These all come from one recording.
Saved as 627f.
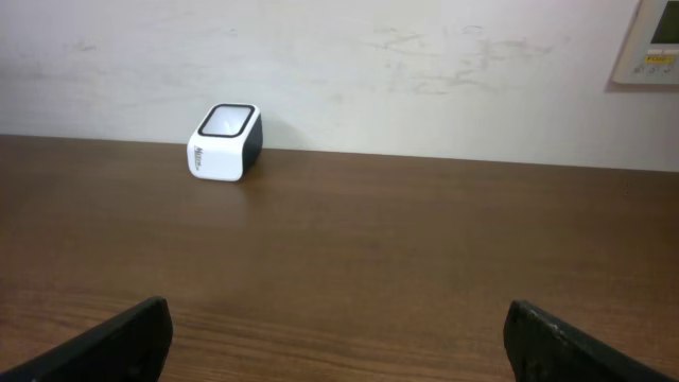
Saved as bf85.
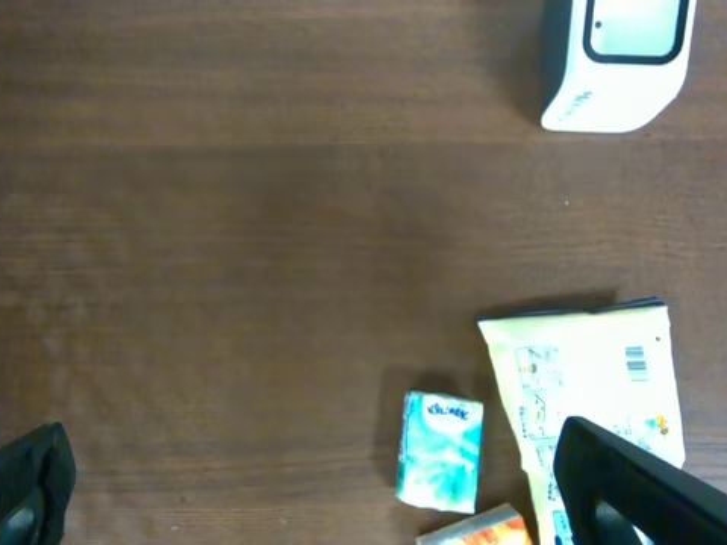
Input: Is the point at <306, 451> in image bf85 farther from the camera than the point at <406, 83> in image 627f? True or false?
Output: False.
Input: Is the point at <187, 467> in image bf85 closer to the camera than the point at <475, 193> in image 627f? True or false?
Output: True.
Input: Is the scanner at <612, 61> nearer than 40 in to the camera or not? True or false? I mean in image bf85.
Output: True.
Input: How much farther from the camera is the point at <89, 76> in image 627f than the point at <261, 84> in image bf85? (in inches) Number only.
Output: 8.8
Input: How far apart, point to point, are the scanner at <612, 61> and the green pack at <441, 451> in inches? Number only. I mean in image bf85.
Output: 12.1
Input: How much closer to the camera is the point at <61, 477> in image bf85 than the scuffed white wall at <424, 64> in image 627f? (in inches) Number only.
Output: 18.1
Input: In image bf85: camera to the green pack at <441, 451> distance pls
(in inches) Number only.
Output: 13.7
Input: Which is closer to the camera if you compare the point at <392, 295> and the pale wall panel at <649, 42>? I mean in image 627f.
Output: point at <392, 295>
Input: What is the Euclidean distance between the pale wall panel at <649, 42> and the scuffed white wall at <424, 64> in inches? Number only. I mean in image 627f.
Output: 12.2
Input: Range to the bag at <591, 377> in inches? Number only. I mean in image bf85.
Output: 14.3
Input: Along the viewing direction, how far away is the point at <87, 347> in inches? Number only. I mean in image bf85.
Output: 14.1
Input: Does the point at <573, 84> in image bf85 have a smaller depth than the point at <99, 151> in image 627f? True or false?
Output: True.
